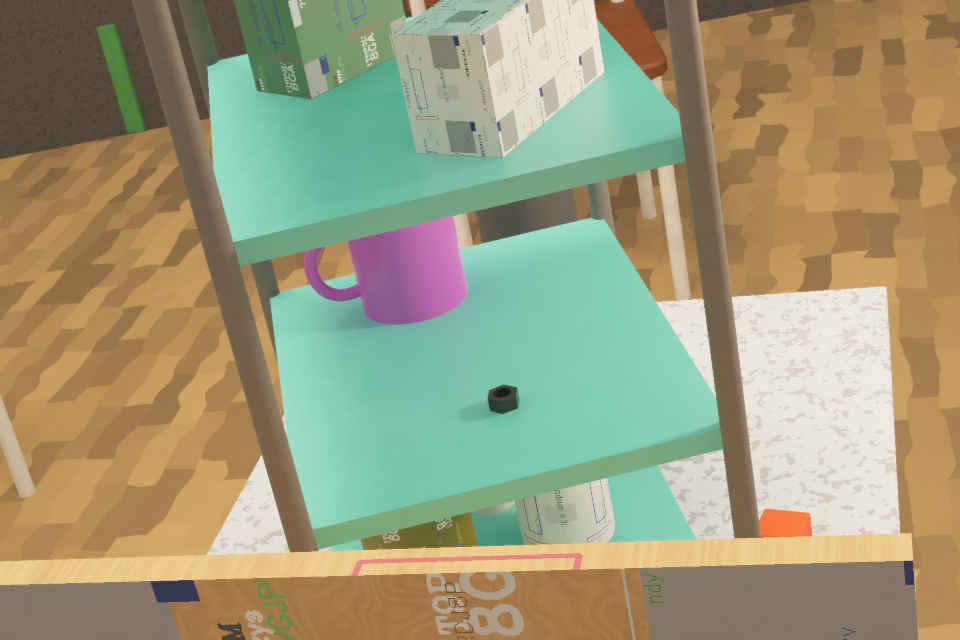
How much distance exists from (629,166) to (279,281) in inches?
97.65

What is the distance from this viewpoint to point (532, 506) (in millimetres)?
1234

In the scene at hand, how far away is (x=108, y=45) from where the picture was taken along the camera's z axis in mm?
4256

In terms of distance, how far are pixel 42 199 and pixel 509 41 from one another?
10.836 feet

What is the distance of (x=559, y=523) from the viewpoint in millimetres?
1233

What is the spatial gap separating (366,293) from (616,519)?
0.896 ft

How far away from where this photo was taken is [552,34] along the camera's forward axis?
3.216 ft

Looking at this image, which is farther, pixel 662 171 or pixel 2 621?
pixel 662 171

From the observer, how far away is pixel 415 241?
46.88 inches

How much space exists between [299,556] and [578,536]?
1.572 ft

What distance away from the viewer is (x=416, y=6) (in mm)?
3069

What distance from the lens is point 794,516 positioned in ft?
4.00

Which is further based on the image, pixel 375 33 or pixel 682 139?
pixel 375 33

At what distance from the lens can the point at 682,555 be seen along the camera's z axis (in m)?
0.74

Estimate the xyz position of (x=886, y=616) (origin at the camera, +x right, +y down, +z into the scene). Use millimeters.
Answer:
(182, 132, 722)

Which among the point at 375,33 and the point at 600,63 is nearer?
the point at 600,63

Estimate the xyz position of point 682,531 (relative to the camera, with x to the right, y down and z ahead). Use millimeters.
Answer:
(158, 165, 1262)
